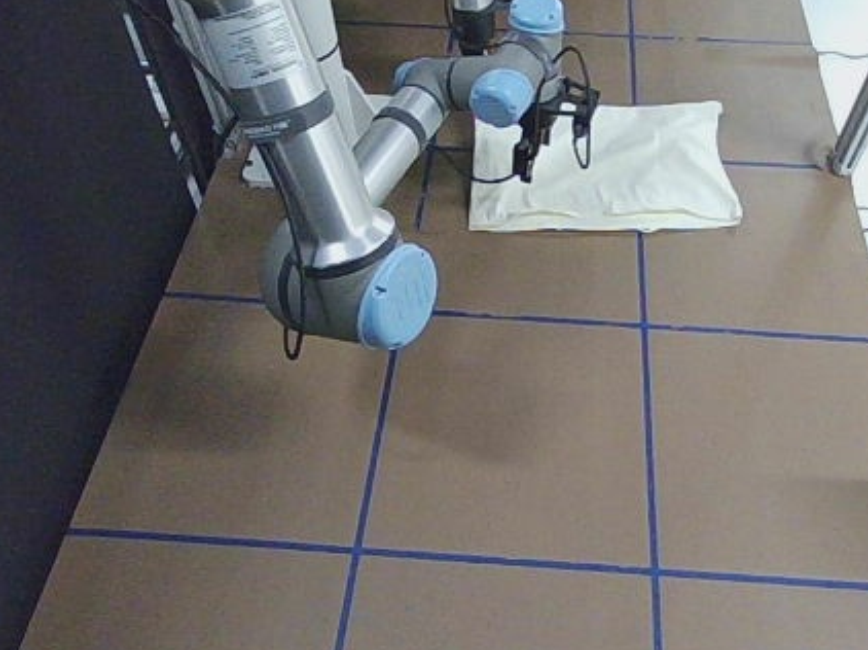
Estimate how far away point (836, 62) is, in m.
1.80
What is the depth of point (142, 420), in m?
1.12
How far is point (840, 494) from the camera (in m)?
1.07
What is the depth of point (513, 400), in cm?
115.1
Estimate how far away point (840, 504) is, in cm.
105.8
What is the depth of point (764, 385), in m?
1.17
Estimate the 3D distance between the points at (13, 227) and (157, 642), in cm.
54.6
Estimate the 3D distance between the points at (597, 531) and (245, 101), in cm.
69.2
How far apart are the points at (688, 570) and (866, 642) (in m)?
0.23
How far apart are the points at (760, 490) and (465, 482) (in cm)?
41.6
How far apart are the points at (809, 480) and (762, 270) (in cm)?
38.7
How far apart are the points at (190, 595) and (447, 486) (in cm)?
36.0
